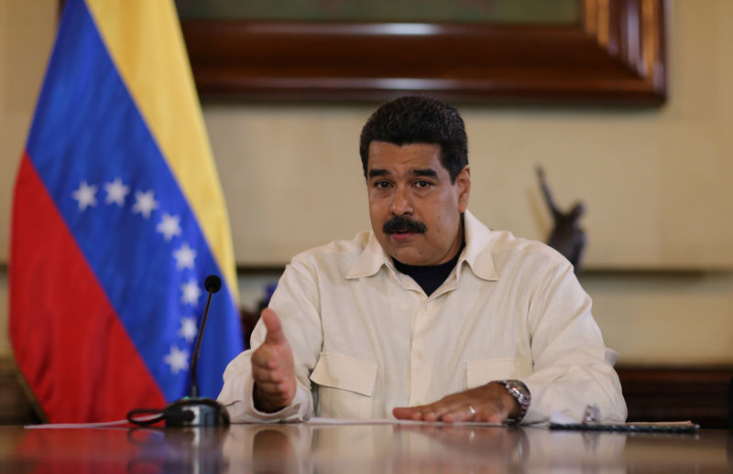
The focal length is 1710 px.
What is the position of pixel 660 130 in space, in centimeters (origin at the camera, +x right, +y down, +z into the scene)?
(118, -43, 690)

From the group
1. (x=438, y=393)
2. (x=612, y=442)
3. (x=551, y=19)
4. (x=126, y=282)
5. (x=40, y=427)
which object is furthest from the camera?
(x=551, y=19)

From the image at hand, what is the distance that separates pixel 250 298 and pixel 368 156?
2090 mm

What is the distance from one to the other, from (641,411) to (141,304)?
5.99 ft

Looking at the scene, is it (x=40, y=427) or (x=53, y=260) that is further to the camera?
(x=53, y=260)

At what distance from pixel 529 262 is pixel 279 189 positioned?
218 centimetres

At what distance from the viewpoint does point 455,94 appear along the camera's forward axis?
6.71 meters

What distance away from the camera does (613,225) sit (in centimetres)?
683

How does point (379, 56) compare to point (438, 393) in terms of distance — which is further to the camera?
point (379, 56)

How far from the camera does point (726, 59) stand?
22.8ft

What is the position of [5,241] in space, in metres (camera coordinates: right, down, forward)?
(-1.41, 0.02, 6.70)

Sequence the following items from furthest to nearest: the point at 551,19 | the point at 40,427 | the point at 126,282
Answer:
1. the point at 551,19
2. the point at 126,282
3. the point at 40,427

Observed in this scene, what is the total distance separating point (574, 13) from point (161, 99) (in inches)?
69.3

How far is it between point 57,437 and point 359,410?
1550mm

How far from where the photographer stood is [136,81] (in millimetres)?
6156

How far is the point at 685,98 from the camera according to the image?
691 cm

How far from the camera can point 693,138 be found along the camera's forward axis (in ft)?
22.6

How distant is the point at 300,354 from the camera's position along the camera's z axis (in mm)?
4562

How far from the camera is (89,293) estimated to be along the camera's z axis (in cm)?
578

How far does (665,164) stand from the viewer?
6.88 metres

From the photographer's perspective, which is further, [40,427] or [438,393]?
[438,393]

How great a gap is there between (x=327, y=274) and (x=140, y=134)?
1.42m

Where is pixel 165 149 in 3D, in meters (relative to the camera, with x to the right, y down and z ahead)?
(-0.71, -0.31, 6.08)
